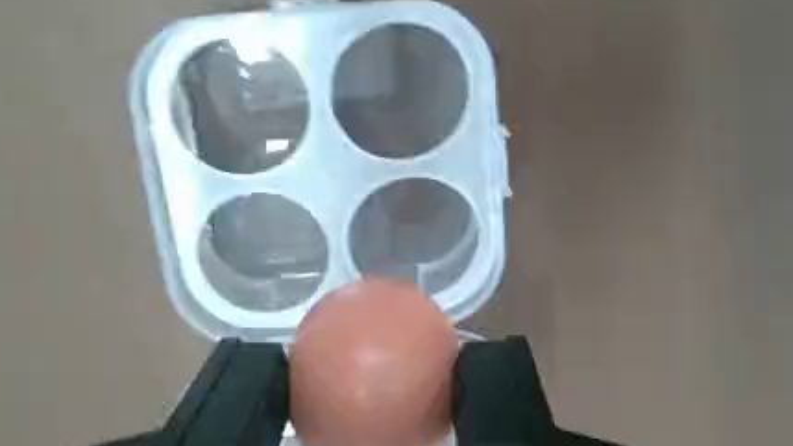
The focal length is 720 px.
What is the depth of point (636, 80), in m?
0.24
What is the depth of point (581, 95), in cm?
24.0
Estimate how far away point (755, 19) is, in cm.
23.8
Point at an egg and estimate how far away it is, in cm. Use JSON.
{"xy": [374, 348], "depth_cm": 12.5}
